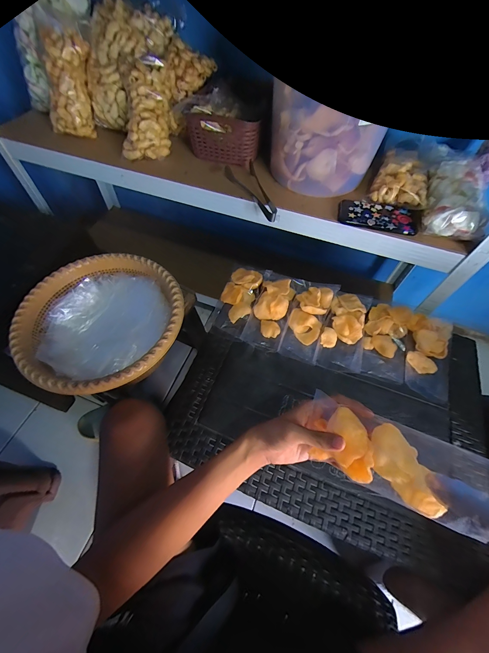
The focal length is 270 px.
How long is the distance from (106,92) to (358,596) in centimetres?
110.4

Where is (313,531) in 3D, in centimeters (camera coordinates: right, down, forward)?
(19.0, 56.5, 73.5)

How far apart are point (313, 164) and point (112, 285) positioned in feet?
1.49

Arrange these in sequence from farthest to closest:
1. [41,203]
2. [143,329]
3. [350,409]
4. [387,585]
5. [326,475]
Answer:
[41,203] → [387,585] → [143,329] → [326,475] → [350,409]

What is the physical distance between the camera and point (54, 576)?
252 millimetres

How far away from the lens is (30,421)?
84.5 centimetres

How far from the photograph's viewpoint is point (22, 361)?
0.39 metres

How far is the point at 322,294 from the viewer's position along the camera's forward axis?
58.1 cm

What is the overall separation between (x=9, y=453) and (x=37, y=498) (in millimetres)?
203

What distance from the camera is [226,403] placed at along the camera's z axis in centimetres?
49.9

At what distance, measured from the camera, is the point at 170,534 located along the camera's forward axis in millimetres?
332

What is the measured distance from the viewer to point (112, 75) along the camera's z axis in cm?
58.5

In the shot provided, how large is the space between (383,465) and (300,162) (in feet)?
1.76

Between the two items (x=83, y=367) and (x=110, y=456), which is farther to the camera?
(x=83, y=367)

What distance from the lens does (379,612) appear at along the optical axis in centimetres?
43.3

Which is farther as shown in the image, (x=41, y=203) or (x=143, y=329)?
(x=41, y=203)

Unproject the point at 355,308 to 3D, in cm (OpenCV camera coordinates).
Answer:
(23.8, -3.9, 57.0)

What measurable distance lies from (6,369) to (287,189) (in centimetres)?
83.0

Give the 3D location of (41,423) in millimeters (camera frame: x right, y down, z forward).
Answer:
(-649, 309, 851)

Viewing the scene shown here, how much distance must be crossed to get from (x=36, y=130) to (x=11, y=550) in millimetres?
979

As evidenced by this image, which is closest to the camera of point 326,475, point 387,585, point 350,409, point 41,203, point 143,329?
point 350,409

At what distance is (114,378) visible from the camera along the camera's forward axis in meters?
0.39
